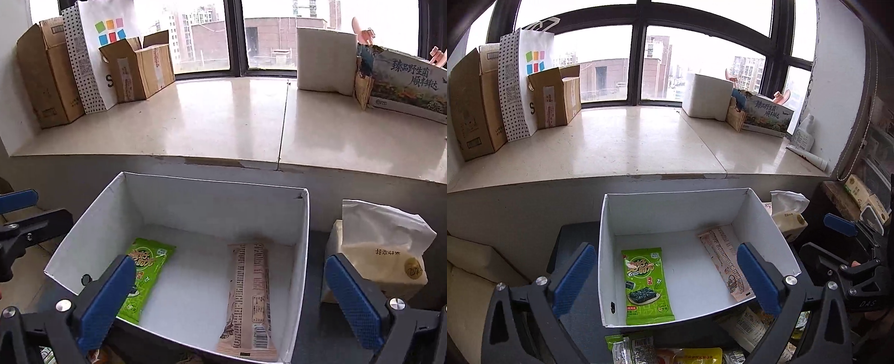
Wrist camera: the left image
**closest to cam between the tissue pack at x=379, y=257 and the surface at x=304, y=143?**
the tissue pack at x=379, y=257

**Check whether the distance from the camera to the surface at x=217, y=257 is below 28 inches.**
yes

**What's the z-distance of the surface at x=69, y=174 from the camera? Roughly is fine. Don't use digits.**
nineteen inches

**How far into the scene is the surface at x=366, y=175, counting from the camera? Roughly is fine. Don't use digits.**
eleven inches

